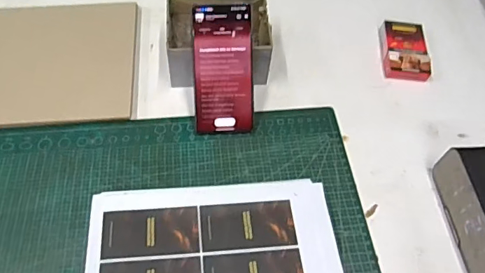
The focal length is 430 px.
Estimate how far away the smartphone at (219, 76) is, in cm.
53.2
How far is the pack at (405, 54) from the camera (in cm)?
62.2
